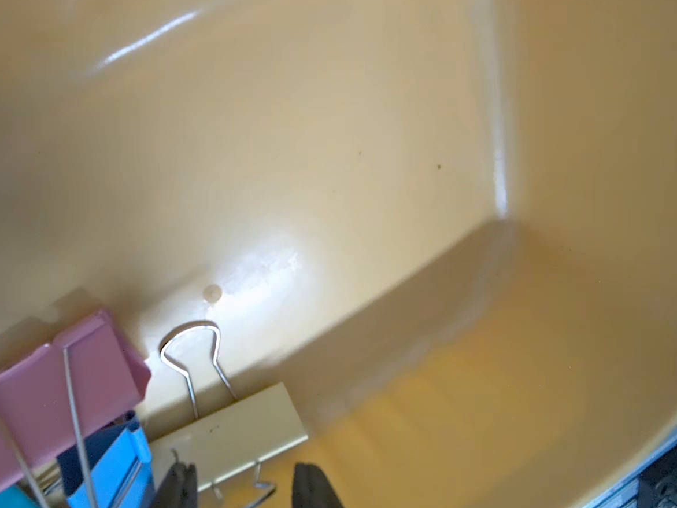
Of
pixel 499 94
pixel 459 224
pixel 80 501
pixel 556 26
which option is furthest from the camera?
pixel 459 224

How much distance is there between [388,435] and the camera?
144 mm

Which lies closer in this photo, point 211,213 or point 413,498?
point 211,213

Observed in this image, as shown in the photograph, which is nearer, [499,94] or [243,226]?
[243,226]

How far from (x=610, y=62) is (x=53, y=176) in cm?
13.6

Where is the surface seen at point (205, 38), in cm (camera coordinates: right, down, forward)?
(-3.2, -4.8, 9.0)

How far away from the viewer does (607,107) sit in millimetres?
117

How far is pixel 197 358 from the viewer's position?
120 mm

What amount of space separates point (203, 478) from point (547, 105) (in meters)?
0.146

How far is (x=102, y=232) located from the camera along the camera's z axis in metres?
0.092

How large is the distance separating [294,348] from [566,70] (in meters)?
0.107

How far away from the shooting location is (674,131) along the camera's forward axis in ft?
0.362

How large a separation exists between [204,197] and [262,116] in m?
0.026

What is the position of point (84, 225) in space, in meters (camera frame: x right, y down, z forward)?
(-0.066, -0.007, 0.089)

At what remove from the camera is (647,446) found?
0.130 metres

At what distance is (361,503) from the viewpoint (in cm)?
12.8

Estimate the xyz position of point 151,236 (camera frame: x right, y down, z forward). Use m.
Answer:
(-0.052, -0.005, 0.099)

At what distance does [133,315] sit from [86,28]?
0.229 ft

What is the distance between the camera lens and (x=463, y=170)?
0.478 feet

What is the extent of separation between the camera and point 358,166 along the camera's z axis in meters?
0.125

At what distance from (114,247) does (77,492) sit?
0.064 meters

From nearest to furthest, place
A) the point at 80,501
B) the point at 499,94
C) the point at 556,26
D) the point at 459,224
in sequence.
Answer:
the point at 80,501 → the point at 556,26 → the point at 499,94 → the point at 459,224

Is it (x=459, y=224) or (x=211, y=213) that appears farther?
(x=459, y=224)
